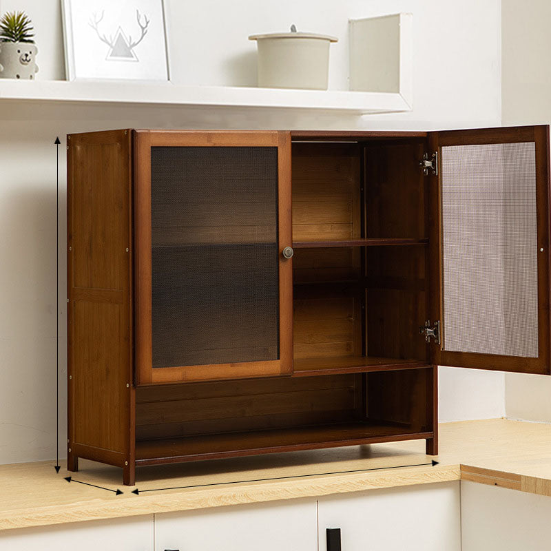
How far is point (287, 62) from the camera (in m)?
4.850
